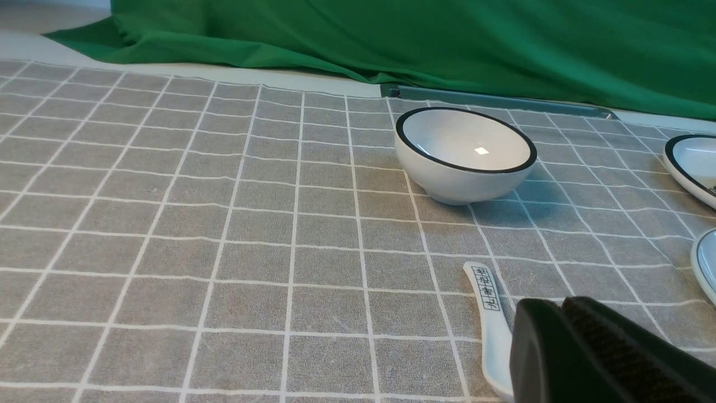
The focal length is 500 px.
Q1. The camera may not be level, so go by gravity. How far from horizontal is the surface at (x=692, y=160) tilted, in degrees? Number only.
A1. 21

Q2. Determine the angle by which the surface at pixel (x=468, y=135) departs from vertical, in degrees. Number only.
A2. 35

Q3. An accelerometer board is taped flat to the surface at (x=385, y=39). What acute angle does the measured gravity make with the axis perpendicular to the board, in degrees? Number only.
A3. 89

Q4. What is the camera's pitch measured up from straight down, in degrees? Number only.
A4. 56

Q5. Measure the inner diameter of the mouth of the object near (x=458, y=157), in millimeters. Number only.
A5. 102

